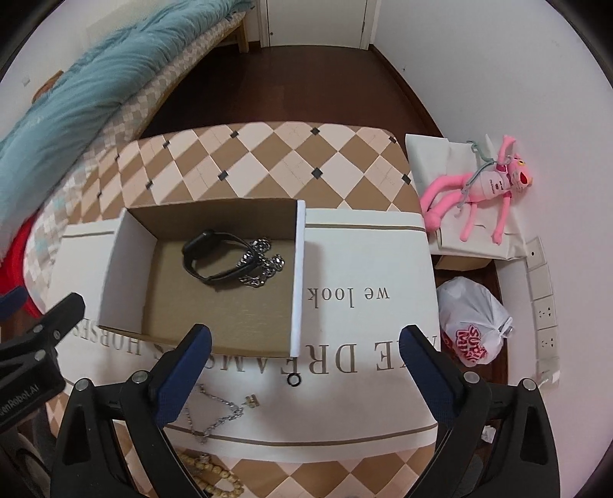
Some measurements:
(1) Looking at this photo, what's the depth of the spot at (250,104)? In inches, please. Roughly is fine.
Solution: I'd say 40 inches.
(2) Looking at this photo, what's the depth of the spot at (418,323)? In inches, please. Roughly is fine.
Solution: I'd say 9 inches.
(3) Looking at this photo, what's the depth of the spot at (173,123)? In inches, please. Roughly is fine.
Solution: I'd say 38 inches.
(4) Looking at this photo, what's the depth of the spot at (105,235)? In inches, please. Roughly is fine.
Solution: I'd say 10 inches.
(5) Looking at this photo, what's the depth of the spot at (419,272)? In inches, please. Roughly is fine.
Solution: I'd say 9 inches.
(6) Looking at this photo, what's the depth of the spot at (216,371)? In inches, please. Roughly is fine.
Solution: I'd say 8 inches.
